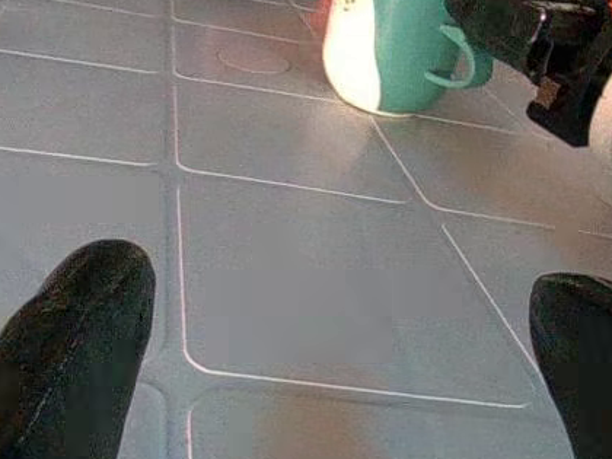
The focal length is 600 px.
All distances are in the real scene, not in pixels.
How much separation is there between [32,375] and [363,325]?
0.130m

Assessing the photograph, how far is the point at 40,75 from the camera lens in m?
0.302

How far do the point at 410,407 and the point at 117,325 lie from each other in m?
0.100

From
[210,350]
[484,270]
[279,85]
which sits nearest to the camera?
[210,350]

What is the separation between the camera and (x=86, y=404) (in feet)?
0.237

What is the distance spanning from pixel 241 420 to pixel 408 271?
91 mm

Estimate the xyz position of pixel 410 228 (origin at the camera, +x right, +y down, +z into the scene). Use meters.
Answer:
(0.042, 0.000, 0.239)

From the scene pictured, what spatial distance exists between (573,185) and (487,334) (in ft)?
0.481

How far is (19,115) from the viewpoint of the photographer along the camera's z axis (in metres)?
0.261

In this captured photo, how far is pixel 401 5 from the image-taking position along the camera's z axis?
11.48 inches

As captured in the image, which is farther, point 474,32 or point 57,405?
point 474,32

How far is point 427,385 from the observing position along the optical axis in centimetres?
16.7

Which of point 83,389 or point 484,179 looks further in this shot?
point 484,179

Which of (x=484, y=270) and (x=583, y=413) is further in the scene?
(x=484, y=270)

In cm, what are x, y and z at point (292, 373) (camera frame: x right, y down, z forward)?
(-0.4, 4.0, 16.2)

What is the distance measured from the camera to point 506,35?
224 mm

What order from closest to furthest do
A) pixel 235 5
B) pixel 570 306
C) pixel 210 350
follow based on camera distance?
pixel 570 306 < pixel 210 350 < pixel 235 5

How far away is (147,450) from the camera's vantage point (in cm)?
13.5

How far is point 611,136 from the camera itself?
0.701 ft

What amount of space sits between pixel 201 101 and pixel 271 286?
0.495ft

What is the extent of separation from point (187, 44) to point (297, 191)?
0.597 feet

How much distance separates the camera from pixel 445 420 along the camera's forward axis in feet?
0.517

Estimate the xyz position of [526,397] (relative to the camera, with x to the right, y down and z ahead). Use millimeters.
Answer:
(64, 49, 170)
